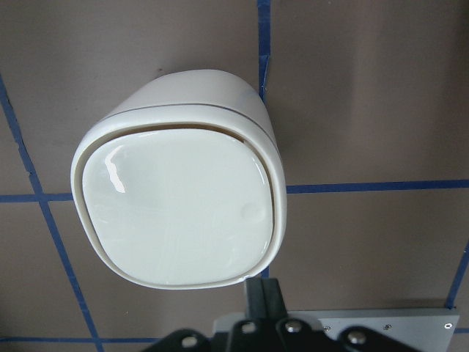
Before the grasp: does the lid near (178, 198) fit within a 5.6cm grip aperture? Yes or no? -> No
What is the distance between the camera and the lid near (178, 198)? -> 19.4cm.
